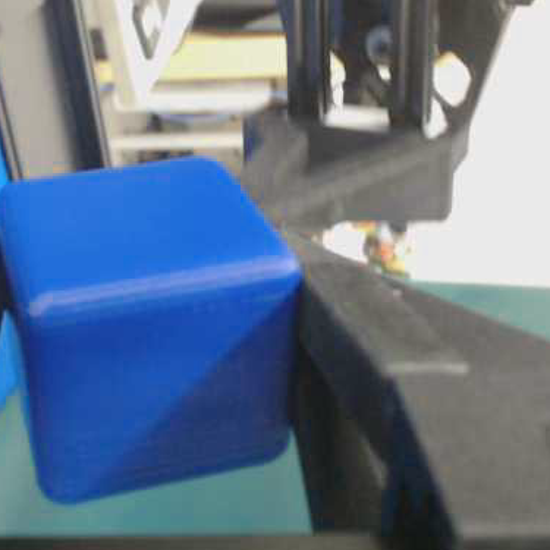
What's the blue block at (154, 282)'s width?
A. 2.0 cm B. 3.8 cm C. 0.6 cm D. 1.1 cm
B
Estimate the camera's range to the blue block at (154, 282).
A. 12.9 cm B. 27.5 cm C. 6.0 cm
A
